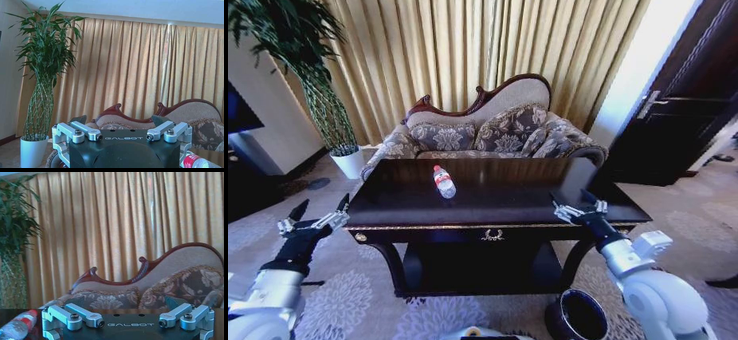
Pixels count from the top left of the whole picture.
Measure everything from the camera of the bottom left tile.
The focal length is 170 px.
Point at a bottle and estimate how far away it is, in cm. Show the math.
Pixel: (15, 329)
Opposite edges: (8, 322), (24, 338)
Span in the image = sqrt((24 - 8)^2 + (338 - 322)^2) = 23 px
Actual span ≈ 6.0 cm
Depth = focal length * actual span / span in the image = 170 * 6.0 / 23 = 44.3 cm
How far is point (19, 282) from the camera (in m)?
2.048
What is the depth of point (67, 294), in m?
1.992
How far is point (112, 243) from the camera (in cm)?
242.1
